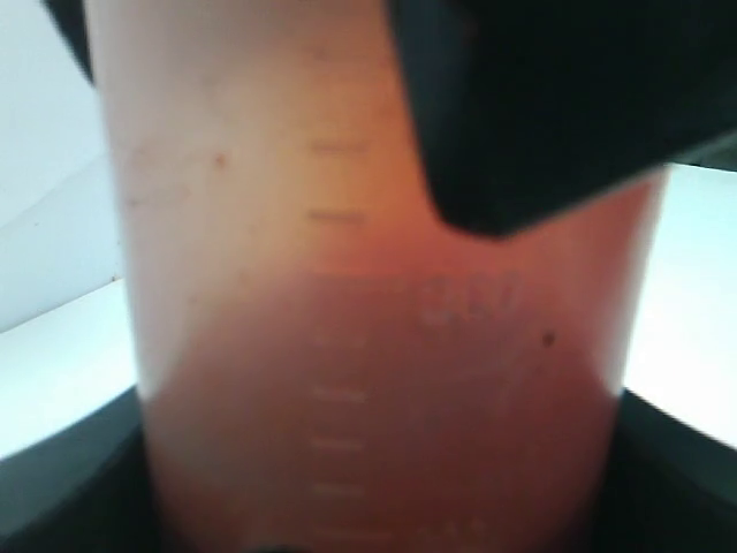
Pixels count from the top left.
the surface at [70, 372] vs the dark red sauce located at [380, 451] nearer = The dark red sauce located at [380, 451]
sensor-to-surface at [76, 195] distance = 46.3 centimeters
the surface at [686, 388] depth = 34.0 centimeters
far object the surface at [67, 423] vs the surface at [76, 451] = The surface at [67, 423]
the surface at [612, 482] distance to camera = 8.6 centimeters
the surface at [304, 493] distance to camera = 7.4 centimeters
